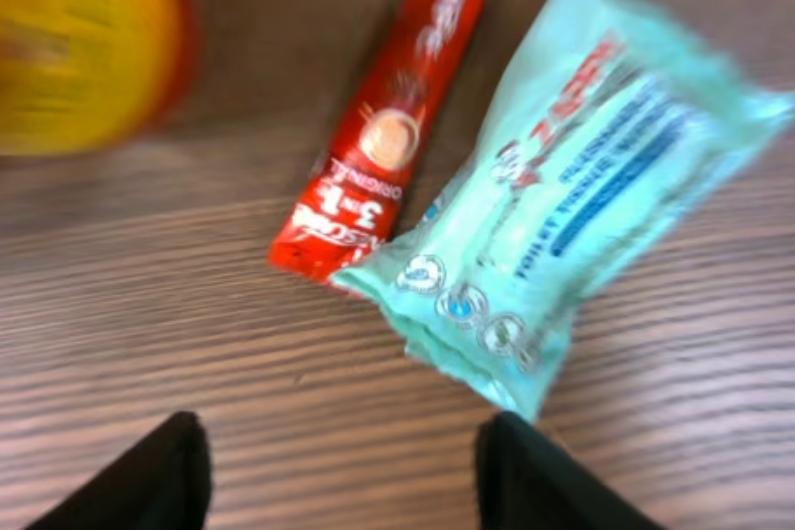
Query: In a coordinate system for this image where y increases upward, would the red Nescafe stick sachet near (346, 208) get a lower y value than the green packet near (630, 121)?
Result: Yes
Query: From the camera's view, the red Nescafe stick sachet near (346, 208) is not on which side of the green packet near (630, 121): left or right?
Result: Right
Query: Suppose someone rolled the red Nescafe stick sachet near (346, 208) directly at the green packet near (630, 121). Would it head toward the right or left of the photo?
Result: Right
